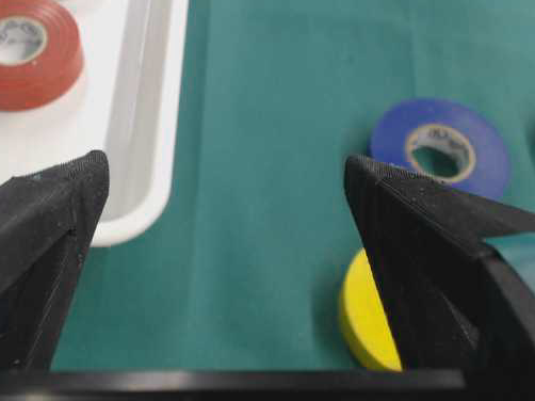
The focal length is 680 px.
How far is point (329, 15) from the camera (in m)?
0.441
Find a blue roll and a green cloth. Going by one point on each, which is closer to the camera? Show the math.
Blue roll: pixel (444, 126), depth: about 37.6 cm
Green cloth: pixel (342, 3), depth: about 44.7 cm
Depths: 37.6 < 44.7
Closer to the camera: blue roll
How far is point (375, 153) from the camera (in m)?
0.365
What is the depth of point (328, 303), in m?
0.336
